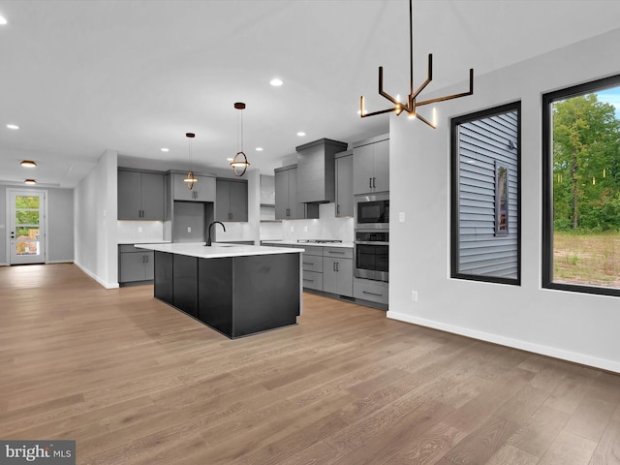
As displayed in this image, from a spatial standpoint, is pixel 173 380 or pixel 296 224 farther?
pixel 296 224

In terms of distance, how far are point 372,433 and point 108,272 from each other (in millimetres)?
6434

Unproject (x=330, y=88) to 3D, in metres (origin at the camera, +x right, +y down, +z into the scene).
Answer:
(0.23, -1.57, 3.86)

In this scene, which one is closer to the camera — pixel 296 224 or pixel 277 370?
pixel 277 370

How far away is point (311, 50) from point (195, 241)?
20.3ft

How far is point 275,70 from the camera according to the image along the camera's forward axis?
3.40 metres

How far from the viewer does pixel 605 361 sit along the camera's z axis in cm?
279

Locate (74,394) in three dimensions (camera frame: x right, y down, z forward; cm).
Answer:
(-160, 110, 239)

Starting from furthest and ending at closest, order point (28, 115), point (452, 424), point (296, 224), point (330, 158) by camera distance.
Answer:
point (296, 224)
point (330, 158)
point (28, 115)
point (452, 424)

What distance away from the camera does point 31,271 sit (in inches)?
380

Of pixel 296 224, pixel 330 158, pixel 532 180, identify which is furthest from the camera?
pixel 296 224

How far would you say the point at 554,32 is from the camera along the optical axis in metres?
2.77

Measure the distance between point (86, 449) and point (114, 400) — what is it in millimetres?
553

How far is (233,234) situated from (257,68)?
5911 millimetres

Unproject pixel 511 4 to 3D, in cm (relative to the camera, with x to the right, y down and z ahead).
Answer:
(139, -157, 243)

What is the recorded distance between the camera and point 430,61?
2020 millimetres

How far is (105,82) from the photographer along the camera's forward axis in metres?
3.65

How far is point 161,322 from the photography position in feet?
14.1

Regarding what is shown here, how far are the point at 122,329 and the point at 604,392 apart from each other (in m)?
4.41

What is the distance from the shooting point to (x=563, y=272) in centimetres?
311

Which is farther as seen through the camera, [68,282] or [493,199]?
[68,282]

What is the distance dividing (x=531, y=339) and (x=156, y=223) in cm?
751

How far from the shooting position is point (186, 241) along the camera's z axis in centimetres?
820
